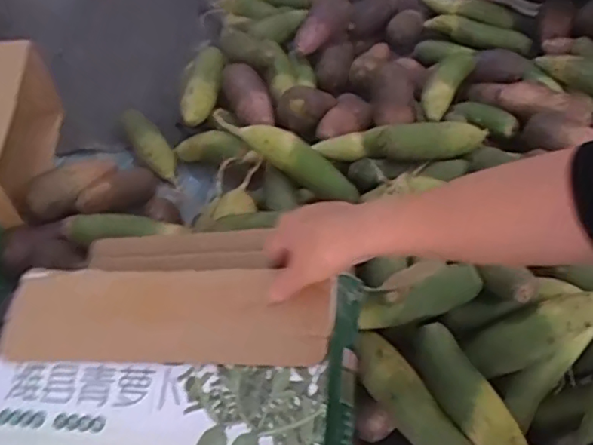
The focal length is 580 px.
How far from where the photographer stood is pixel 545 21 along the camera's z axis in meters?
1.404

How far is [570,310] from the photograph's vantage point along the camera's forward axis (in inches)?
25.82

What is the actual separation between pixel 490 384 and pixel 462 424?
6.3 centimetres

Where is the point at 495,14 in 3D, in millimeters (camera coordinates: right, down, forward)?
(454, -474, 1327)

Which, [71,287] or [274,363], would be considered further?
[71,287]

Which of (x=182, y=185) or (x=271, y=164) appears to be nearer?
(x=271, y=164)

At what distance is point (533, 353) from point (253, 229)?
1.175 ft

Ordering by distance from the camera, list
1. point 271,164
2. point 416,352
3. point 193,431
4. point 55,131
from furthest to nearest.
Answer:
point 55,131
point 271,164
point 416,352
point 193,431

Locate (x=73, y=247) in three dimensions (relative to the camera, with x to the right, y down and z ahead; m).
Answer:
(-0.323, 0.036, 0.851)

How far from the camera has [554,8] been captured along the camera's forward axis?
139.1 centimetres

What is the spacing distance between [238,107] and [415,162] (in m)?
0.349

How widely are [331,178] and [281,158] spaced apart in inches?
3.21

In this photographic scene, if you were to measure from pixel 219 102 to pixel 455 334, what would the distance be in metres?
0.615

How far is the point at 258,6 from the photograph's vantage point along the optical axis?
137.6 centimetres

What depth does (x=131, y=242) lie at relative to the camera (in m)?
0.749

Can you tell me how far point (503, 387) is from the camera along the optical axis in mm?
688

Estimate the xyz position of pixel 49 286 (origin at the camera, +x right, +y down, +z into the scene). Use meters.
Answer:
(-0.257, 0.066, 0.611)

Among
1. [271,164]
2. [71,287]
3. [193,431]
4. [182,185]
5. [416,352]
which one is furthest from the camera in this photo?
[182,185]

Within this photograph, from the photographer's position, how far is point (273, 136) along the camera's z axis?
888mm

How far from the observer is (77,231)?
84.6 cm

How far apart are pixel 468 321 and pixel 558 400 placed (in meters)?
0.143

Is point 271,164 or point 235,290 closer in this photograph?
point 235,290

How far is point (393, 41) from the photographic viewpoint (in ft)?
4.310
